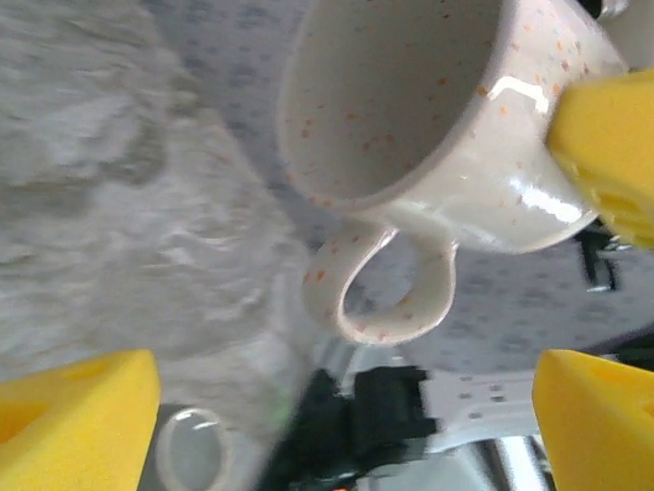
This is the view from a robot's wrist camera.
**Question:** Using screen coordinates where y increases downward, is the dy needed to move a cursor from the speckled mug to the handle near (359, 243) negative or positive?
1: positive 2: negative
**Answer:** 1: positive

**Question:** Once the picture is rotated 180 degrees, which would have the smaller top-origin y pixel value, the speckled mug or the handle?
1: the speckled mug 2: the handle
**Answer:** 2: the handle

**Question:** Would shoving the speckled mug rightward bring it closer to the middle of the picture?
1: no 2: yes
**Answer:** 1: no

